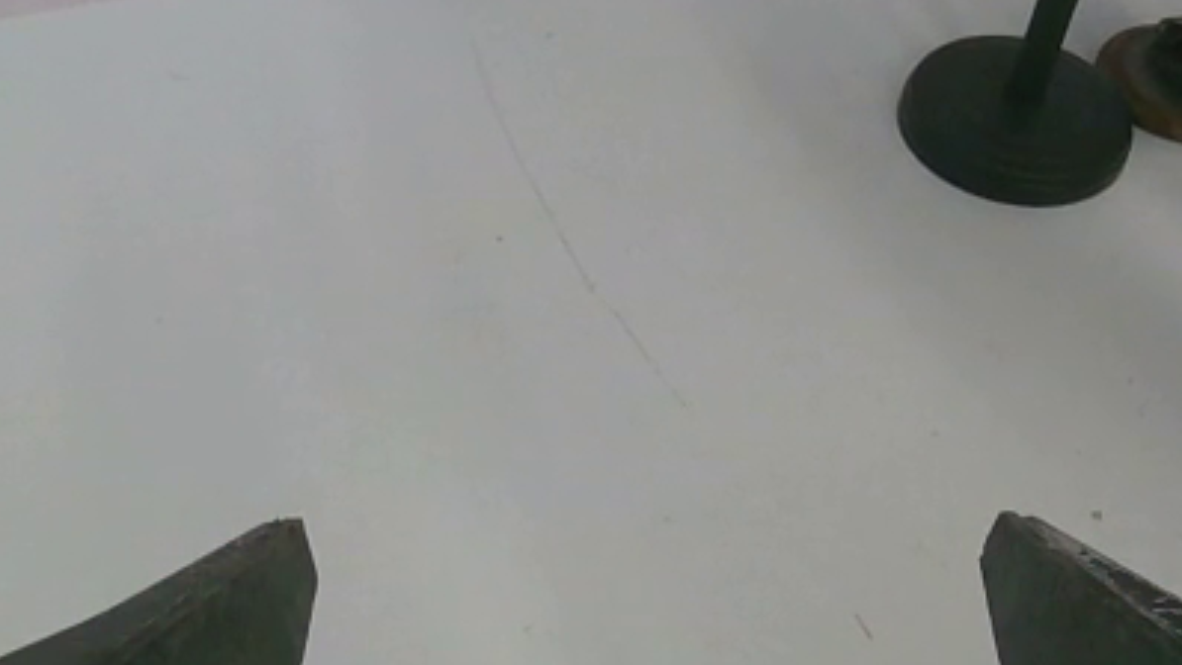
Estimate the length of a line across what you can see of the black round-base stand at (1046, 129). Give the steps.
Physical span ≈ 10.8 cm
Edges: (905, 92), (1126, 151)
Span in pixels = sqrt((1126 - 905)^2 + (151 - 92)^2) = 229 px
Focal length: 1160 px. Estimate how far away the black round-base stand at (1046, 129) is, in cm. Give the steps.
Distance from the camera = focal length * physical span / span in pixels = 1160 * 10.8 / 229 = 54.7 cm
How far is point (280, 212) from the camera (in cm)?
51.8
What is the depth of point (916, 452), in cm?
45.3
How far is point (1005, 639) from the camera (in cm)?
14.5
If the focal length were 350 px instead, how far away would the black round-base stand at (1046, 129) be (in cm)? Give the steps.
Distance from the camera = focal length * physical span / span in pixels = 350 * 10.8 / 229 = 16.5 cm
